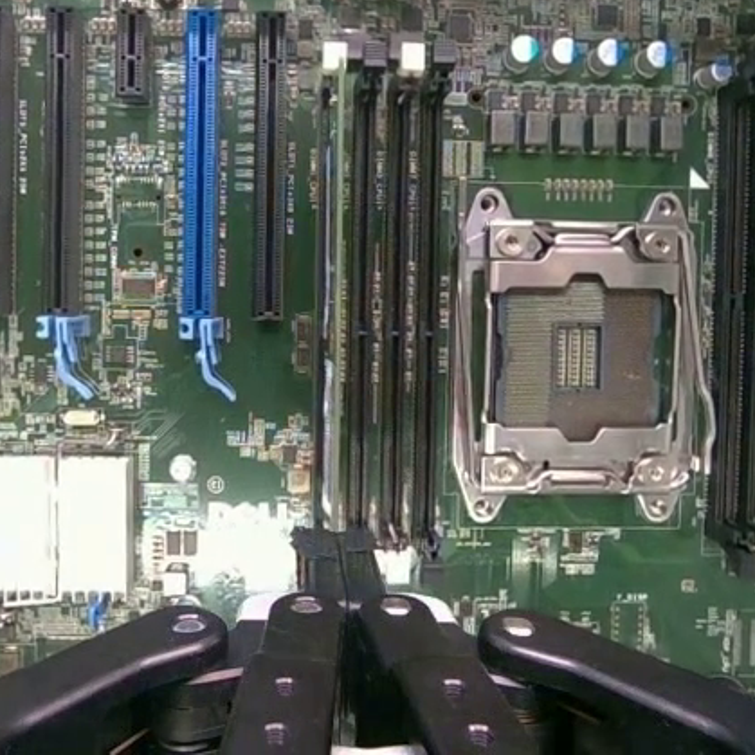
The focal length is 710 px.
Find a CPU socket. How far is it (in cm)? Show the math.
Position in the image: (579, 363)
Edge pixels: (582, 222), (582, 492)
Size in the image = 492 − 222 = 270 px
Actual size ≈ 8.3 cm
Distance from the camera = focal length × actual size ÷ size in the image = 710 × 8.3 ÷ 270 = 21.8 cm
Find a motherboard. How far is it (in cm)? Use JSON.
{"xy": [418, 218], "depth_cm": 21.8}
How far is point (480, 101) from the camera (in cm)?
21.9
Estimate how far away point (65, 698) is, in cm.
8.2
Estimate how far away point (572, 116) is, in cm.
21.6
